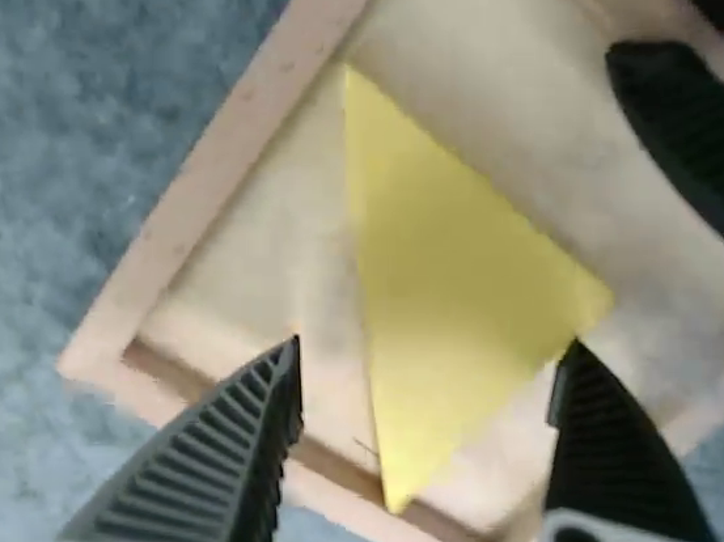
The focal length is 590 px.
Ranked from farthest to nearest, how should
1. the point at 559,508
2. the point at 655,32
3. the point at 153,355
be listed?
1. the point at 153,355
2. the point at 655,32
3. the point at 559,508

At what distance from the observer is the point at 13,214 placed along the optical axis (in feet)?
0.377

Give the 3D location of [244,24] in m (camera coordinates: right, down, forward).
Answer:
(-0.020, -0.042, 0.101)

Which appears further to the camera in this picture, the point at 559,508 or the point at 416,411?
the point at 416,411

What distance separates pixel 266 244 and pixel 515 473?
3.20 inches

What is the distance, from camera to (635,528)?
0.243 ft

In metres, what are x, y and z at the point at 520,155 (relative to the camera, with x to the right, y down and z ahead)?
(0.029, -0.021, 0.109)

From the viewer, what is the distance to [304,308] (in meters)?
0.121

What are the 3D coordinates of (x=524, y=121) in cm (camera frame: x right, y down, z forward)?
(2.9, -2.7, 10.6)

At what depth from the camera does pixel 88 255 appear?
0.119 metres

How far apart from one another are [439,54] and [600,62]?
0.091 ft

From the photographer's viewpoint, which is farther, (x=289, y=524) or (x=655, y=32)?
(x=289, y=524)

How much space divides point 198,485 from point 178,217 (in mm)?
47

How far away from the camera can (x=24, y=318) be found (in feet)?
0.410

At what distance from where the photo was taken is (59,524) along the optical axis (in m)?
0.150

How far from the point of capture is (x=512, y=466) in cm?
14.1

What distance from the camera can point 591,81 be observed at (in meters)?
0.104

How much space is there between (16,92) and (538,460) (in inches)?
5.22

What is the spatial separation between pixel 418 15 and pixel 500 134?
0.99 inches

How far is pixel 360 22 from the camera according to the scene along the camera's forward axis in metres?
0.098

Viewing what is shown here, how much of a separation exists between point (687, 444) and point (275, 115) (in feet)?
0.370

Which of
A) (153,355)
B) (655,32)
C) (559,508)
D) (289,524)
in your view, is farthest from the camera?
(289,524)

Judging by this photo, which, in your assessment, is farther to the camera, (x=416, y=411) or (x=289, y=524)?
(x=289, y=524)
